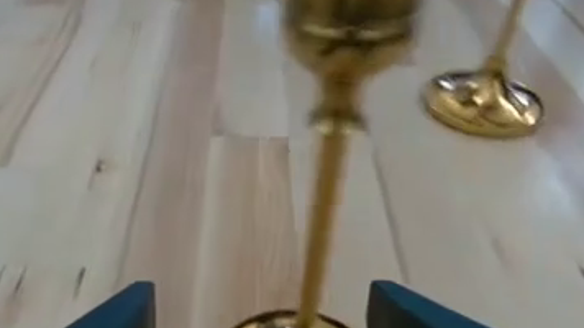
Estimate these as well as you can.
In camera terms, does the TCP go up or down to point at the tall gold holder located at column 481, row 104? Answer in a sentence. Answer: In the wrist camera frame, the gripper points at the tall gold holder located at column 481, row 104 by going up.
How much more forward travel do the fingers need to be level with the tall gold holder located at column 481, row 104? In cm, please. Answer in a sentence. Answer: The tall gold holder located at column 481, row 104 lies ahead of the gripper tips, along the gripper axis, by 21.8cm.
